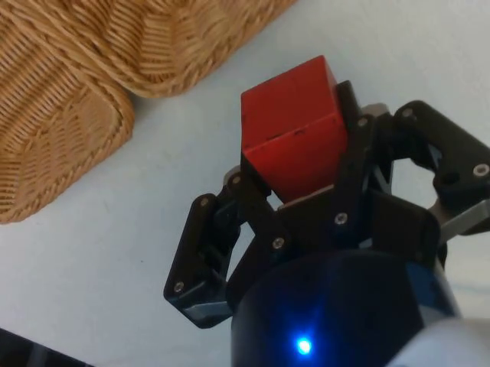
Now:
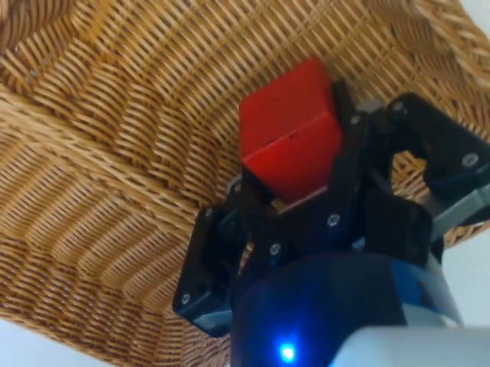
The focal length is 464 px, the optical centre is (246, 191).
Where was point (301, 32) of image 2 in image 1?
out of view
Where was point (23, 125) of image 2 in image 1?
out of view
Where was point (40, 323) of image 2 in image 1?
out of view
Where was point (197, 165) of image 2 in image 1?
out of view
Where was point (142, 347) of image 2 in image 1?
out of view
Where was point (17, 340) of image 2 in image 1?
out of view
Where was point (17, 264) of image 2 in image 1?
out of view
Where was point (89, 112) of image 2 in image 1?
out of view
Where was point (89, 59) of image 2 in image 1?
out of view
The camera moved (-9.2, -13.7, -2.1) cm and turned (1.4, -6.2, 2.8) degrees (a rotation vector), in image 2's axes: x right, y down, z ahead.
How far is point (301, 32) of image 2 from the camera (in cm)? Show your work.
In image 1: out of view, so can't triangulate
Estimated depth ≈ 26.6 cm
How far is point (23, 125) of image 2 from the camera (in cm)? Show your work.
In image 1: out of view, so can't triangulate
Estimated depth ≈ 25.0 cm
